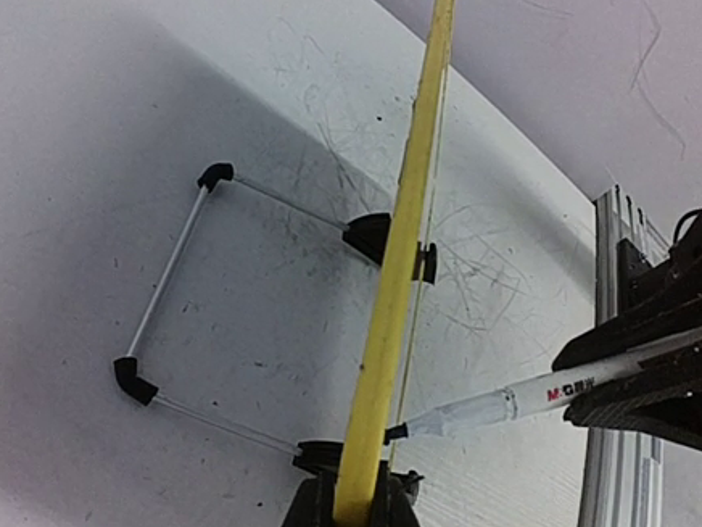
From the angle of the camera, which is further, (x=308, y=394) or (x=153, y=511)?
(x=308, y=394)

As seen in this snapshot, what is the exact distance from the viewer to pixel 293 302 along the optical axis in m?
0.330

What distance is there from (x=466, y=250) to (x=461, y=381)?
125 mm

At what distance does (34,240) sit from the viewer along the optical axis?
0.822 ft

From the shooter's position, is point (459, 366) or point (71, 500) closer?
point (71, 500)

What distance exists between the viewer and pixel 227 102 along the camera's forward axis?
1.245ft

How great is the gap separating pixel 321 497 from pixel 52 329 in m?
0.206

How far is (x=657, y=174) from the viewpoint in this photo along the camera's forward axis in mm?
650

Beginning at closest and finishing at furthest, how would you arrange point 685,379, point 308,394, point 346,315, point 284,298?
1. point 685,379
2. point 308,394
3. point 284,298
4. point 346,315

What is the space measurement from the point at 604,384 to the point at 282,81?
0.364m

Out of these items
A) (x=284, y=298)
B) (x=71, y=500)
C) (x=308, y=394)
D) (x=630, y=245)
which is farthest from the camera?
(x=630, y=245)

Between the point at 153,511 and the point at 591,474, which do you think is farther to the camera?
the point at 591,474

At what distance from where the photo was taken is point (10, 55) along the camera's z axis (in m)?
0.287

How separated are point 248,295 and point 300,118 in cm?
16.9

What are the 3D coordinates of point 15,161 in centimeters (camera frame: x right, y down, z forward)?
(-18.7, -5.3, 26.2)

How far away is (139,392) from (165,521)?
0.063 meters

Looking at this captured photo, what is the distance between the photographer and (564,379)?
14.1cm

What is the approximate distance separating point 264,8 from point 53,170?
282 mm

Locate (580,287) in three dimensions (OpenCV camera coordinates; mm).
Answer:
(242, 28, 545)

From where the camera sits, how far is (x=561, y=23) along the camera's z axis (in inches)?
22.68

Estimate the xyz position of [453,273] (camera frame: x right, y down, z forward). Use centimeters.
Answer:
(8.1, 0.8, 43.1)

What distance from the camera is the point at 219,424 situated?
0.870 feet

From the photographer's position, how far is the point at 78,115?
0.300m
